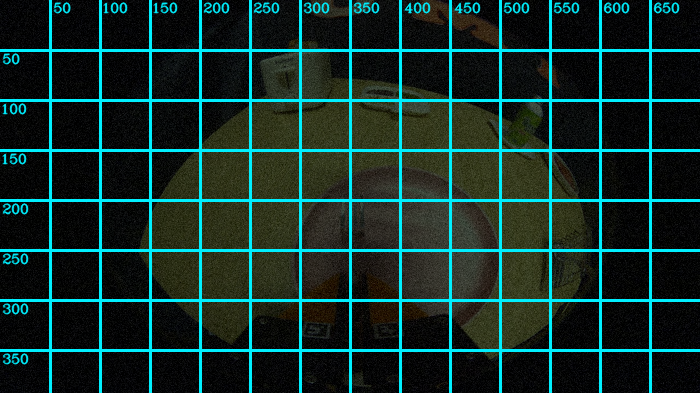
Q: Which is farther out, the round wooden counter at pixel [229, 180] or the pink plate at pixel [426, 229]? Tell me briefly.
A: The round wooden counter sits farther back.
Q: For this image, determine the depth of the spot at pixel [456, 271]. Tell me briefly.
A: 6.2 in, roughly.
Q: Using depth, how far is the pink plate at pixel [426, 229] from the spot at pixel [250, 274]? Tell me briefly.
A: Somewhere around 8.1 in.
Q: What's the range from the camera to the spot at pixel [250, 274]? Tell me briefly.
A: The depth is 6.3 in.
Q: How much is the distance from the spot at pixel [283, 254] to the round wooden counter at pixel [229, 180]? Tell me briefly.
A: I'd say 6.7 in.
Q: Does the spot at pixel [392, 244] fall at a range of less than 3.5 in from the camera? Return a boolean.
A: false
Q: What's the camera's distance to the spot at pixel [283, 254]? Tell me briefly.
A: 6.9 in or so.
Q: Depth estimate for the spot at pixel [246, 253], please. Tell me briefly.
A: The depth is 6.8 in.
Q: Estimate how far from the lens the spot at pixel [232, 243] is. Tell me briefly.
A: It's about 7.0 in away.
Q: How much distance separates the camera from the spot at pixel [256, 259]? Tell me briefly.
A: 6.7 in, roughly.
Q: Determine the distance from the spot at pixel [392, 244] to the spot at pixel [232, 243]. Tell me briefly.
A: Around 7.5 in, point to point.
